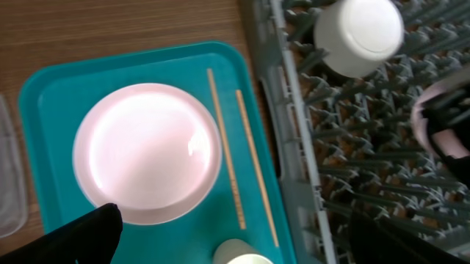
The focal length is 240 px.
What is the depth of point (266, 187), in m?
0.35
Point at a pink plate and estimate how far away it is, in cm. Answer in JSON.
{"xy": [147, 146], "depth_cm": 32.9}
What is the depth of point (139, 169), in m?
0.32
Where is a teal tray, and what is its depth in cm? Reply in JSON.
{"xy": [66, 87], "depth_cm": 32.0}
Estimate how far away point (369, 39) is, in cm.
30.5
